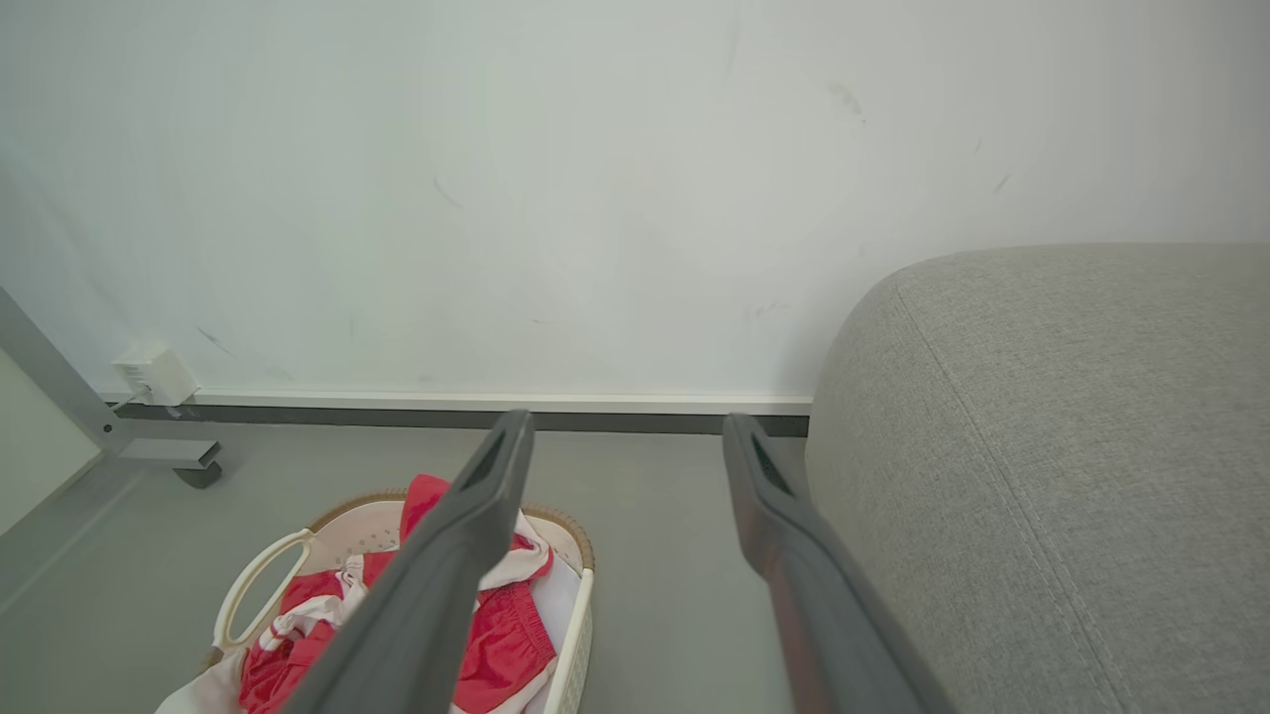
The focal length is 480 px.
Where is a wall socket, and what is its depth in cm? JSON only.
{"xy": [152, 368], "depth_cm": 74.5}
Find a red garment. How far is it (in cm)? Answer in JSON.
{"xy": [509, 657], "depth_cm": 38.6}
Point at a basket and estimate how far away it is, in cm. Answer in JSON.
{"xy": [354, 532], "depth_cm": 49.5}
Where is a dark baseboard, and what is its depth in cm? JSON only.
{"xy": [231, 415], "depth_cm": 84.4}
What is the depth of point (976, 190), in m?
0.466
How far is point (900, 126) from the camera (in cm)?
44.1
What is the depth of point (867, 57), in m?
0.412
